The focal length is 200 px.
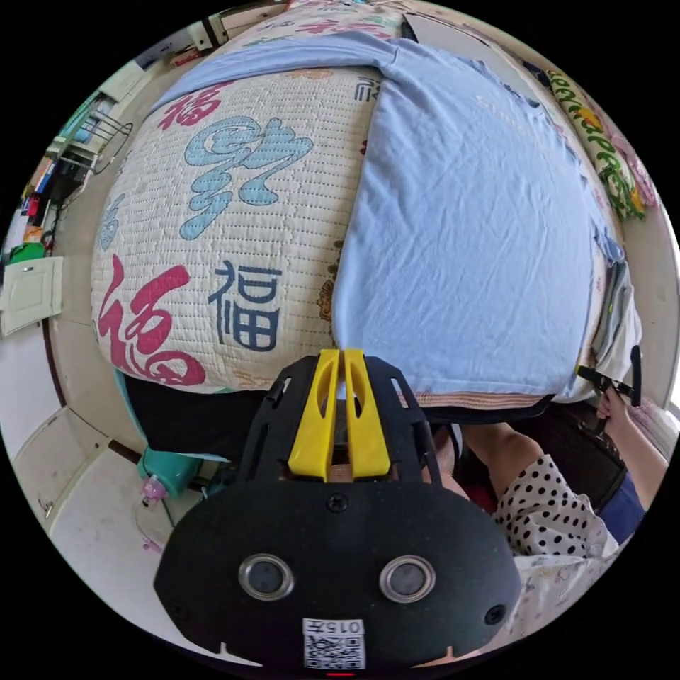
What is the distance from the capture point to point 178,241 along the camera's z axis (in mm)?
154

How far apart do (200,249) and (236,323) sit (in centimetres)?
9.2

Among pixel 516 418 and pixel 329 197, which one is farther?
pixel 516 418

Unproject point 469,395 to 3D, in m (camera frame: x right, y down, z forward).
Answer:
(0.192, 0.076, 0.263)

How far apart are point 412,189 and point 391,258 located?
0.276 ft

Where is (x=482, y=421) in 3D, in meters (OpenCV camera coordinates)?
(0.249, 0.135, 0.292)

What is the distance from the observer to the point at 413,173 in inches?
6.17

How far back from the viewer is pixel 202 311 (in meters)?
0.18

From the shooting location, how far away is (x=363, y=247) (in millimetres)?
179

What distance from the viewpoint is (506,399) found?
279 millimetres

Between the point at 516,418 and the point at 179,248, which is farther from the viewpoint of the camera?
the point at 516,418

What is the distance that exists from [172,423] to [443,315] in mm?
618

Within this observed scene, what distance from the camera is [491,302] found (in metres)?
0.20

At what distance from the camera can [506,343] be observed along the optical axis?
0.726 ft

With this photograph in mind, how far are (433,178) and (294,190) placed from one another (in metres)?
0.15

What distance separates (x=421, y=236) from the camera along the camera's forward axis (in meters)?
0.18

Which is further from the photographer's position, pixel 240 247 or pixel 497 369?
pixel 497 369

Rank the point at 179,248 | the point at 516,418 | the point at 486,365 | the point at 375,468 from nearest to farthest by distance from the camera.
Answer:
the point at 375,468 → the point at 179,248 → the point at 486,365 → the point at 516,418

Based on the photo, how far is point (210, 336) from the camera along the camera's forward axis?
0.635 feet

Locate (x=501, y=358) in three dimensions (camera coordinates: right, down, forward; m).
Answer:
(0.221, 0.017, 0.227)

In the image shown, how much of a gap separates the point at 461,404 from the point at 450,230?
0.800 ft

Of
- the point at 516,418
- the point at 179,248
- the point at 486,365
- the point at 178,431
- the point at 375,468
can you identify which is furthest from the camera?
the point at 178,431

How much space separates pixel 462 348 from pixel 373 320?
11.7 cm
